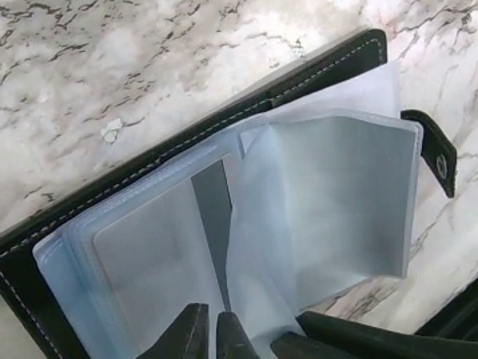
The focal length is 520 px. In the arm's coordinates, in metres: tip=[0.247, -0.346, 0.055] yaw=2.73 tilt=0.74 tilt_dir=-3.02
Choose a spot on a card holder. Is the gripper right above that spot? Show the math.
Card holder: pixel (68, 268)
Where the gripper would land: (151, 278)
Error right in the image ≈ -0.025 m
Error up in the image ≈ 0.011 m
Image right, in the arm's axes = (cos(yaw), sin(yaw)) = (cos(2.73), sin(2.73)) = (-0.916, 0.400)
Image up, in the arm's axes = (-sin(yaw), cos(yaw)) = (-0.400, -0.916)
Move = error right · image right + error up · image up = -0.025 · (-0.916, 0.400) + 0.011 · (-0.400, -0.916) = (0.019, -0.020) m
Target = tip + move = (0.247, -0.346) + (0.019, -0.020) = (0.266, -0.366) m
Distance to move = √(0.019² + (-0.020)²) = 0.028 m
Lined up (within 0.02 m)? 0.028 ≥ 0.02, so no
